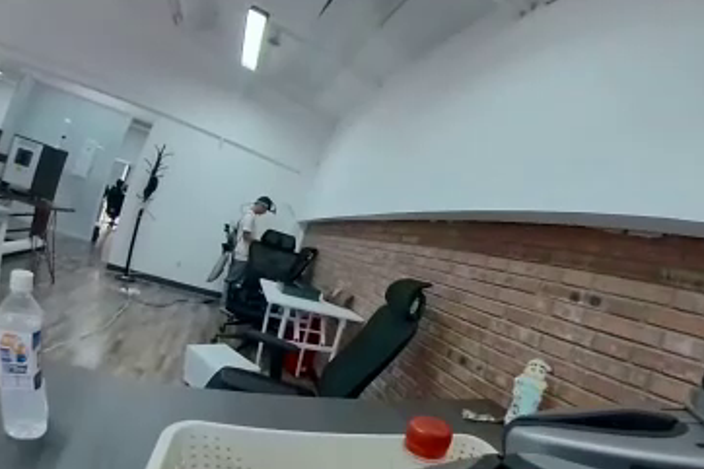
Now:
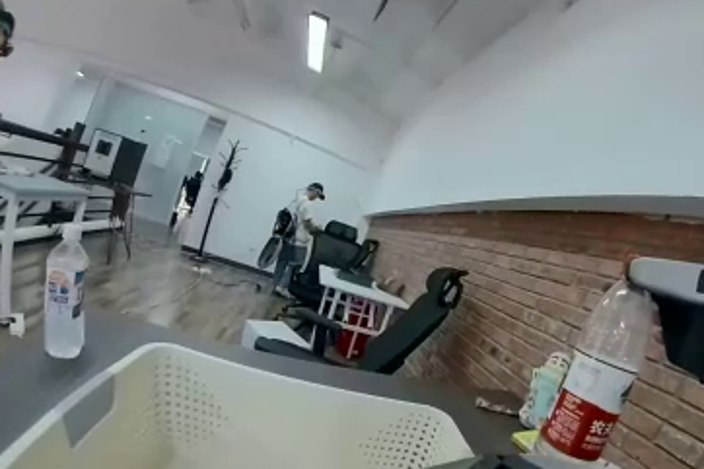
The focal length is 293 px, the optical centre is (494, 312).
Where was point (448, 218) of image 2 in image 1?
[398, 227]
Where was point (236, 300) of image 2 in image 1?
[169, 322]
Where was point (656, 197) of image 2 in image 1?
[619, 215]
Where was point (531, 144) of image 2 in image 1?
[490, 156]
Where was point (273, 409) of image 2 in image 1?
[317, 468]
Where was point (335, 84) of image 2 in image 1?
[267, 82]
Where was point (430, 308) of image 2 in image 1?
[396, 323]
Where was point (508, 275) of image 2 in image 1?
[470, 285]
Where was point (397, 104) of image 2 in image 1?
[333, 104]
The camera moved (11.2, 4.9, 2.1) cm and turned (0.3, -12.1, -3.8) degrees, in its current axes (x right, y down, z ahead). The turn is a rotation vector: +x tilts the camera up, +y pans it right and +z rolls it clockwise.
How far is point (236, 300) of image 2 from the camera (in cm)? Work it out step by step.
Match in image 1: (169, 322)
Lens distortion: too large to triangulate
Estimated depth ≈ 254.9 cm
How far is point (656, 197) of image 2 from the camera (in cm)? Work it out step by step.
Match in image 1: (619, 215)
Lens distortion: too large to triangulate
Estimated depth ≈ 64.6 cm
